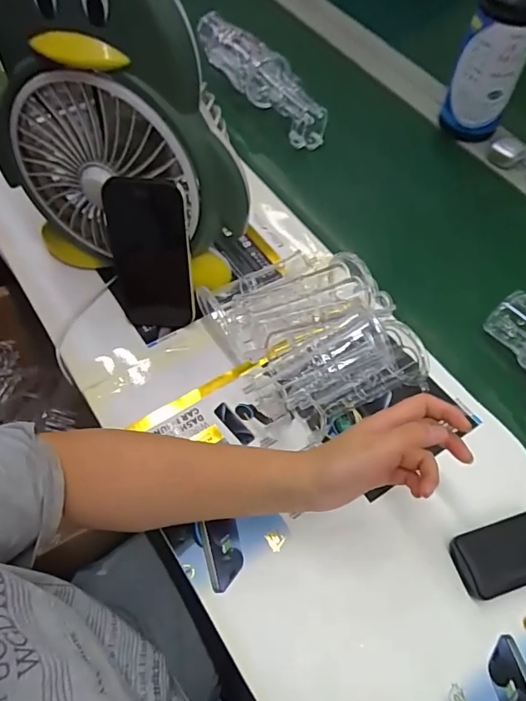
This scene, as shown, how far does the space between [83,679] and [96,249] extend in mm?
434

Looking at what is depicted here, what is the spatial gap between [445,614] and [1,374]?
0.717 meters

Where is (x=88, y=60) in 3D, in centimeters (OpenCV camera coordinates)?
(-13.8, -22.5, 41.7)

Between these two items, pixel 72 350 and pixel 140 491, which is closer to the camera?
pixel 140 491

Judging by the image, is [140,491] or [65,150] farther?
[65,150]

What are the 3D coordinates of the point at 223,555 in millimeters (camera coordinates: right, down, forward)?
(-35, 184, 404)

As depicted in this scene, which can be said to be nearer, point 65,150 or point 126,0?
point 126,0

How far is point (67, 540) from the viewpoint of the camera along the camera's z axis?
0.539 meters

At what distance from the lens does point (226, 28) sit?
0.802m

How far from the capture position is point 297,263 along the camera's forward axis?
54.7cm

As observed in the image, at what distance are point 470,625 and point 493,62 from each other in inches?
26.33

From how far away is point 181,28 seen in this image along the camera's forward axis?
0.405 m

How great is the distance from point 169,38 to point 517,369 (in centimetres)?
45.2

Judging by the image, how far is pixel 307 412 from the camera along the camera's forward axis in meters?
0.468

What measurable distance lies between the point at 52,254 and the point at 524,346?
0.550m

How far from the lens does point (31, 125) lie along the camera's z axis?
46.9 cm

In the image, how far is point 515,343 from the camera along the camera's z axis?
20.28 inches

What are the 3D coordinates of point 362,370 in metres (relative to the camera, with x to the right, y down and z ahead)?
(0.095, 0.022, 0.456)

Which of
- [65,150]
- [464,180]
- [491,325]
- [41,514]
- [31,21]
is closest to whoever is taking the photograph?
[41,514]

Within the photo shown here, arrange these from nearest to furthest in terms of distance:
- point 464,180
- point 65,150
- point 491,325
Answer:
point 65,150
point 491,325
point 464,180

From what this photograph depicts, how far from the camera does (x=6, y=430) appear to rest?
1.254ft

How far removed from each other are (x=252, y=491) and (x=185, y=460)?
6.3cm

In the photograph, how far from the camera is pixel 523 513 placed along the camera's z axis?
1.346ft
